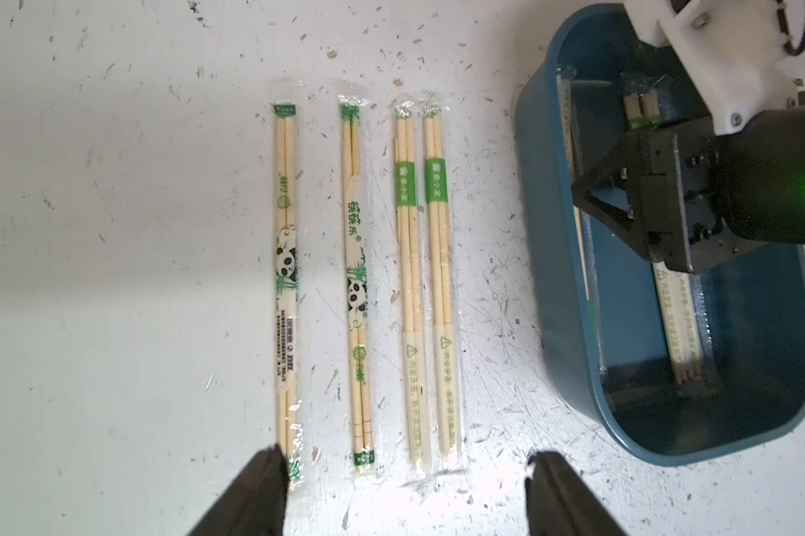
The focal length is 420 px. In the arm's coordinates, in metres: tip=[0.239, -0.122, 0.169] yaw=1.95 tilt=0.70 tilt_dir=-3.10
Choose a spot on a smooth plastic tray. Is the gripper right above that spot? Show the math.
Smooth plastic tray: at (616, 383)
Going straight down, the gripper lands at: (337, 378)
Gap right in the picture ≈ 0.187 m
Gap up in the picture ≈ -0.009 m
Picture right, in the arm's axes = (cos(yaw), sin(yaw)) = (cos(1.95), sin(1.95)) = (-0.370, 0.929)
Picture up, in the arm's axes = (-sin(yaw), cos(yaw)) = (-0.929, -0.370)
Move = gap right × picture right + gap up × picture up = 0.187 × (-0.370, 0.929) + (-0.009) × (-0.929, -0.370) = (-0.061, 0.177) m
Target = tip + move = (0.239, -0.122) + (-0.061, 0.177) = (0.178, 0.055) m
Length of the move = √((-0.061)² + 0.177²) = 0.187 m
Lined up (within 0.02 m)? 0.187 ≥ 0.02, so no
